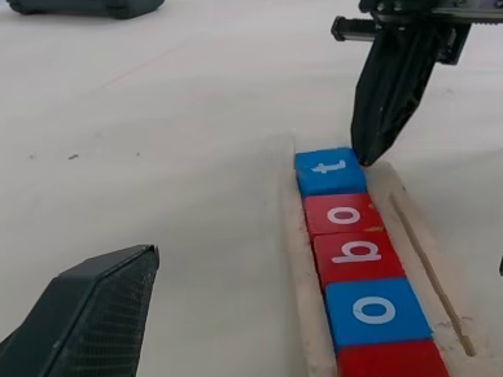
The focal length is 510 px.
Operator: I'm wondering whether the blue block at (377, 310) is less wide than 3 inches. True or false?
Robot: true
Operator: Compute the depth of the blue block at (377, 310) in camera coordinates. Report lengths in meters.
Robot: 0.185 meters
